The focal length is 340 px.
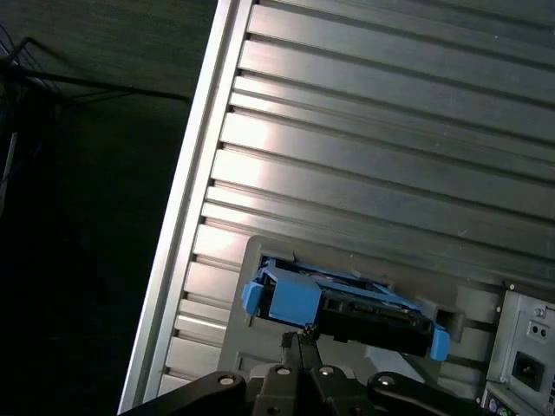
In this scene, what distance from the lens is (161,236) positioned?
35.1 centimetres

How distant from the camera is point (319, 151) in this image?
1.159 ft

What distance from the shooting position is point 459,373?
0.345 meters

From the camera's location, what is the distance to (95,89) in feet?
3.873

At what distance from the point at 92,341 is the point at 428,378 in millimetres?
1247

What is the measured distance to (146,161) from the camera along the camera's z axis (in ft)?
3.868

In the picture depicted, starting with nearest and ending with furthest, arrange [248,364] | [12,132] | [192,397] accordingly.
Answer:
[192,397], [248,364], [12,132]

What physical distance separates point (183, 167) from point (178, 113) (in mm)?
910

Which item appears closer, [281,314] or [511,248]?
[281,314]

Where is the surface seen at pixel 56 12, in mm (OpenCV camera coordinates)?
(-788, -711, 1211)

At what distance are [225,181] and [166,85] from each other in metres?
0.981

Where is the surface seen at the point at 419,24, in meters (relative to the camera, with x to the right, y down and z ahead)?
(0.148, -0.195, 0.355)

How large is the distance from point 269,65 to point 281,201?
0.467 feet

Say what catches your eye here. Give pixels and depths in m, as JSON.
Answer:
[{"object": "ribbed metal table", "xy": [365, 129], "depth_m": 0.353}]

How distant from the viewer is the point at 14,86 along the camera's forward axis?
1090 mm

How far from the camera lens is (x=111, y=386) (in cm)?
117.5

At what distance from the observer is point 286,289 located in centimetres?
19.3
